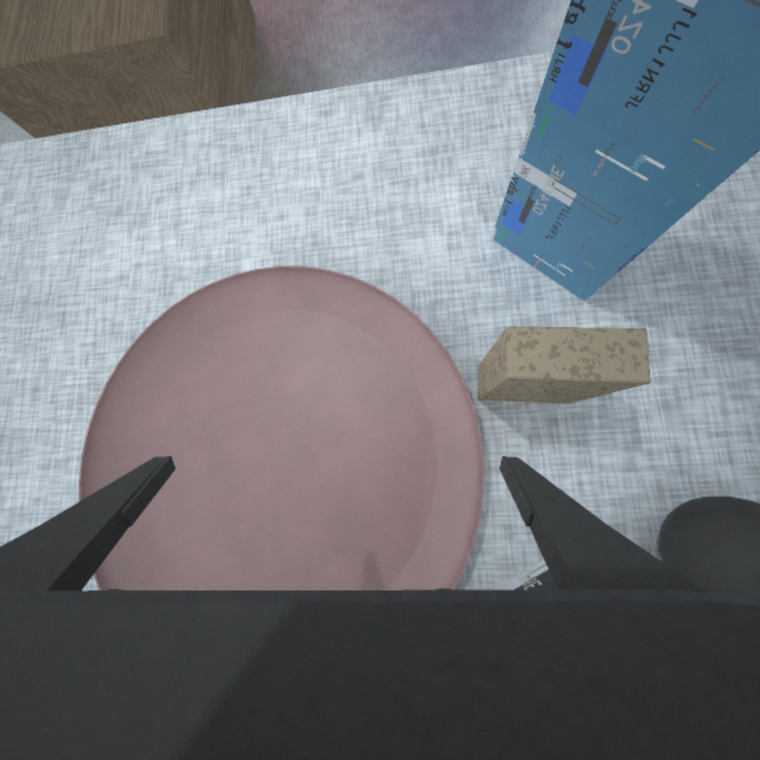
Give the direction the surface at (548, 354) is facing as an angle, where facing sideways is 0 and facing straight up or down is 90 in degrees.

90 deg

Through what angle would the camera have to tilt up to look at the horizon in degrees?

78 deg

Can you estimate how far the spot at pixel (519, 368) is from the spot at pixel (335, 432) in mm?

121 mm

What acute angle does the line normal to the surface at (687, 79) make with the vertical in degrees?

90 deg

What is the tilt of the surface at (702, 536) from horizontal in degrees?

63 deg

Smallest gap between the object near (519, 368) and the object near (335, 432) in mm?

7 mm

